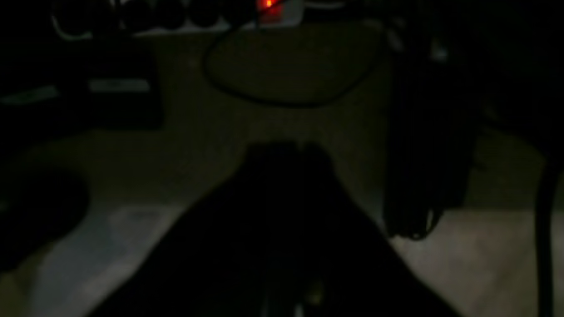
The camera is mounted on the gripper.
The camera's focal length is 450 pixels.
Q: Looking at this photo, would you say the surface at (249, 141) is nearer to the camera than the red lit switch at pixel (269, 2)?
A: no
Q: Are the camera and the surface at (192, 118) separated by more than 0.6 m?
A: yes
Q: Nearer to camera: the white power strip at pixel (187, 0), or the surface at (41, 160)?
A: the white power strip at pixel (187, 0)
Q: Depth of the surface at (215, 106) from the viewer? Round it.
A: 74 cm
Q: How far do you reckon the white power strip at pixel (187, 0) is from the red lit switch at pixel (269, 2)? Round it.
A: 10 cm
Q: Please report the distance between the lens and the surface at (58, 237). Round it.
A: 81 cm
